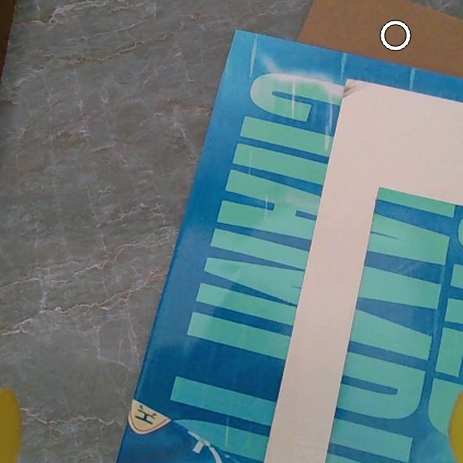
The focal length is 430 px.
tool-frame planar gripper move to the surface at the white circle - 8.0 centimeters to the right and 7.6 centimeters up
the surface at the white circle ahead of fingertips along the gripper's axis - 16.9 centimeters
